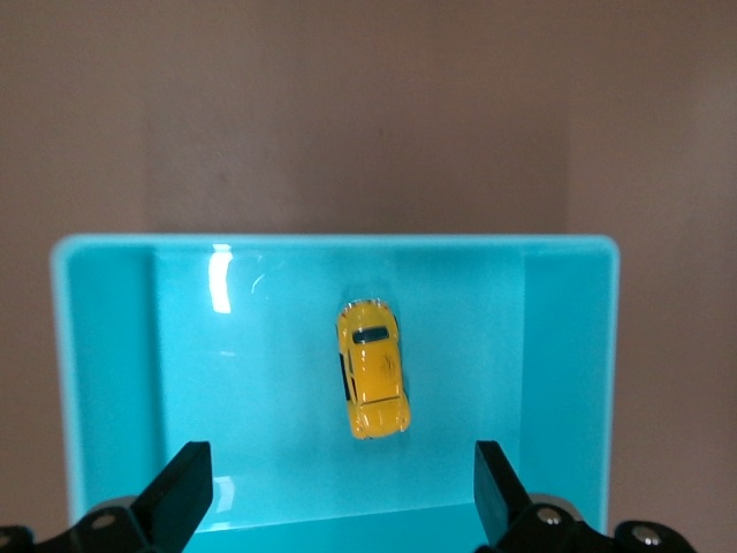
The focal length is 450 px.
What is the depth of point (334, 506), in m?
0.364
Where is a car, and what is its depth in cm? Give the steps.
Location: (371, 384)
Opposite edges: (363, 301), (382, 437)
Span in the image = sqrt((382 - 363)^2 + (437 - 301)^2) = 137 px
True span: about 10.1 cm
Depth = focal length * true span / span in the image = 450 * 10.1 / 137 = 33.2 cm
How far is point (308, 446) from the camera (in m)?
0.356
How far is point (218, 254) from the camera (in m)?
0.330
